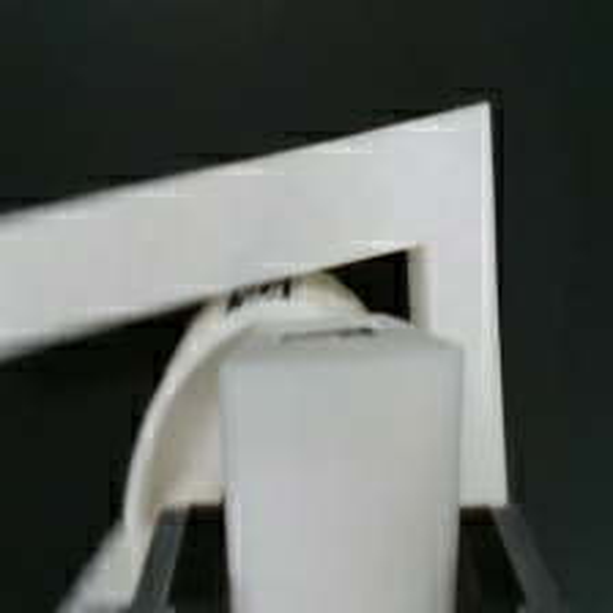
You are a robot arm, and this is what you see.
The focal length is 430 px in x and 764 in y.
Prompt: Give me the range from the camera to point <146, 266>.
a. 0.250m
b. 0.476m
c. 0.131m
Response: c

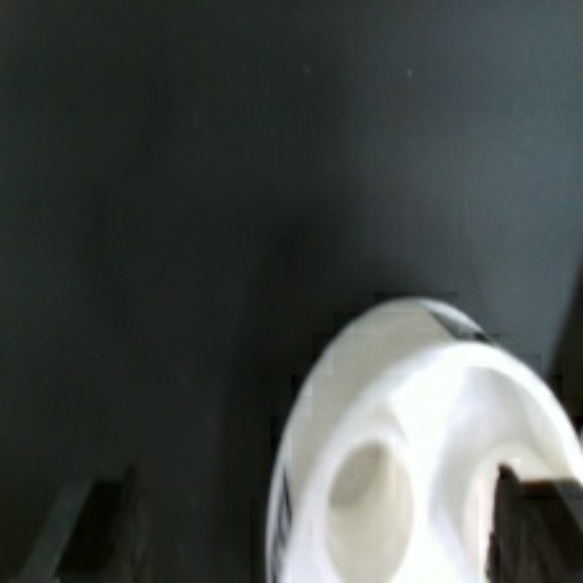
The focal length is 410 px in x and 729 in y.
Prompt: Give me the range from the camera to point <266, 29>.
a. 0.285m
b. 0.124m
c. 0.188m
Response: b

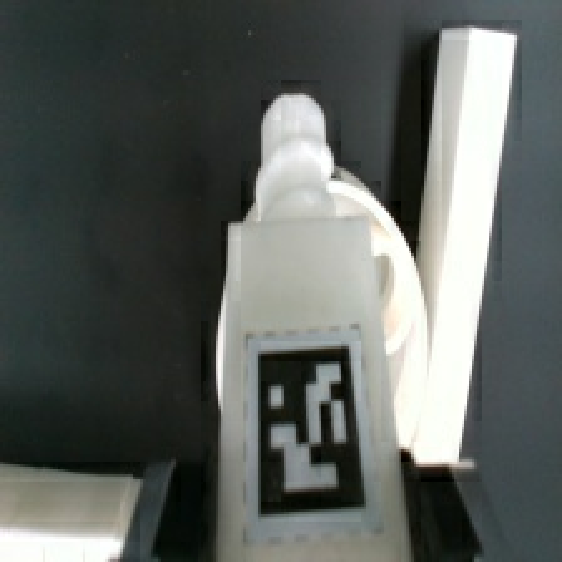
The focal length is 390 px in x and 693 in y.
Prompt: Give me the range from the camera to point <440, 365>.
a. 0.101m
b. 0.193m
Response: b

